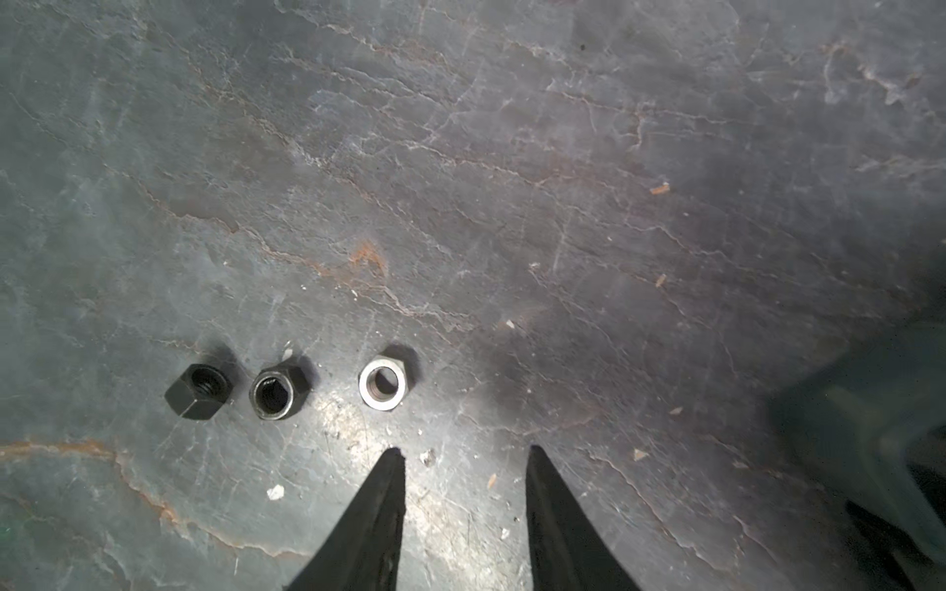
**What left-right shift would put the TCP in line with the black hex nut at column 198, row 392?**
Left: 11.3 cm

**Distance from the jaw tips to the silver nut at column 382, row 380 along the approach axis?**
5.9 cm

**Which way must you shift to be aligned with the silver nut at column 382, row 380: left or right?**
Left

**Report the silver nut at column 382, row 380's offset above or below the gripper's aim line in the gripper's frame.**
Down: 2.1 cm

